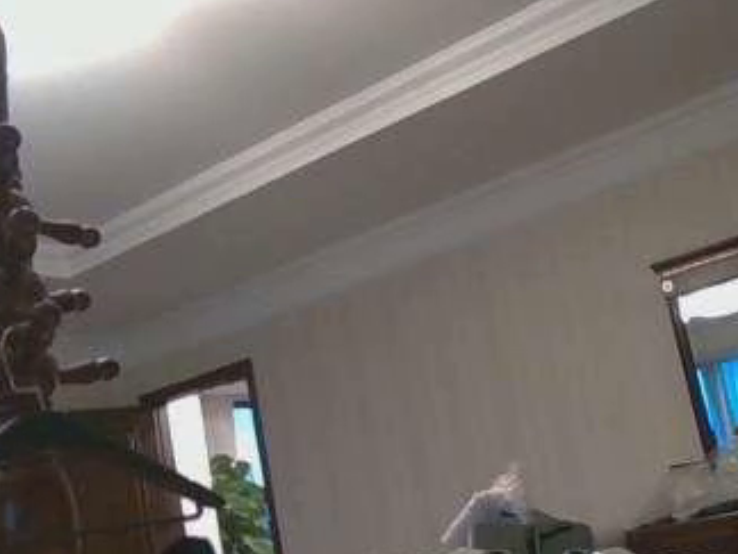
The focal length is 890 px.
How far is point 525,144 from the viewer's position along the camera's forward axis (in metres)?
3.738

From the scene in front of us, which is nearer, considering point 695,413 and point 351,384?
point 695,413

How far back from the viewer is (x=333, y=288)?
4694 mm

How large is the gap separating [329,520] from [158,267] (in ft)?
5.008

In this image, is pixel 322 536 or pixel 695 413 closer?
pixel 695 413

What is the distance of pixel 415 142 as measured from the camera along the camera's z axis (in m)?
3.525

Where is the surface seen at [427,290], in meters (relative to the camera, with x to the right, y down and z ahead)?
(0.292, 0.069, 4.337)

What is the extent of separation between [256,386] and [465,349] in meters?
1.349

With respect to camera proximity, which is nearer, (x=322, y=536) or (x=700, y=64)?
(x=700, y=64)

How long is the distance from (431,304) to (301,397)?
3.087 ft

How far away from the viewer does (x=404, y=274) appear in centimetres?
443.2

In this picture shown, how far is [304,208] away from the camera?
4.032m

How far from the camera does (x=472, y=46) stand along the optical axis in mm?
3078

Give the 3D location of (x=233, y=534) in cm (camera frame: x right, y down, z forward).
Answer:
(-73.4, 142.1, 495.4)

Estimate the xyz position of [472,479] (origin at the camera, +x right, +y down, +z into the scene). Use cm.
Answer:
(48.1, 93.4, 403.5)

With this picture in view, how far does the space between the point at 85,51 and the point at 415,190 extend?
1.665 metres

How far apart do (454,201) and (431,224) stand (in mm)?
162

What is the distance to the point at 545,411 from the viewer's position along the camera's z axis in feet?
12.768

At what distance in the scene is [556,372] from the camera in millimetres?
3878

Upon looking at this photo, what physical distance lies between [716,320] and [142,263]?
2.620 m

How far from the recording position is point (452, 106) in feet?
10.741
